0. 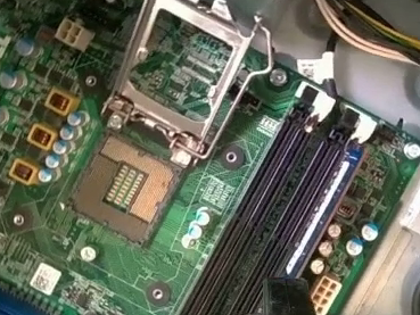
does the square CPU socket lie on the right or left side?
Left
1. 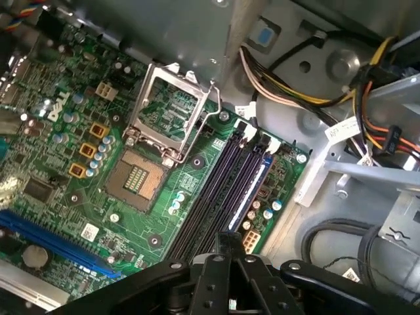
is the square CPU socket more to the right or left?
Left
